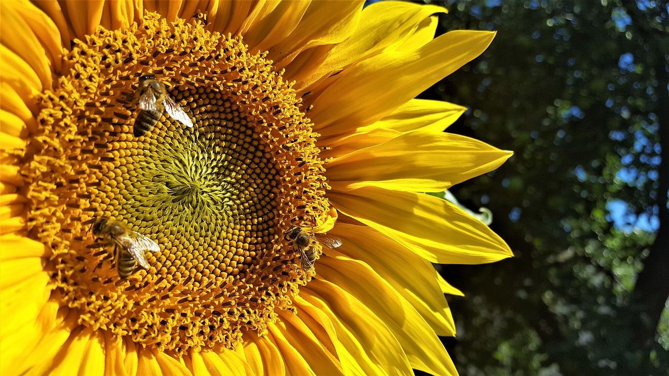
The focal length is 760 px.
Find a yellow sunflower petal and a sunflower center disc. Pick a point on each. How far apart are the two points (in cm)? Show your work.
Yellow sunflower petal: pixel (415, 162), depth ≈ 17.9 cm
Sunflower center disc: pixel (174, 185), depth ≈ 16.4 cm
Difference across the image ≈ 5.4 cm
Depth difference = 17.9 - 16.4 = 1.5 cm
Total distance = sqrt(difference across the image^2 + depth difference^2) = sqrt(5.4^2 + 1.5^2) = 5.6 cm
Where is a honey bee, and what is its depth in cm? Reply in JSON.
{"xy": [124, 245], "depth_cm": 14.9}
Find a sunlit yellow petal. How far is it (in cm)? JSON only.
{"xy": [388, 94], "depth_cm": 17.6}
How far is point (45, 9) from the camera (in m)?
0.145
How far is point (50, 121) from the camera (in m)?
0.147
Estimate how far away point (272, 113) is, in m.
0.172
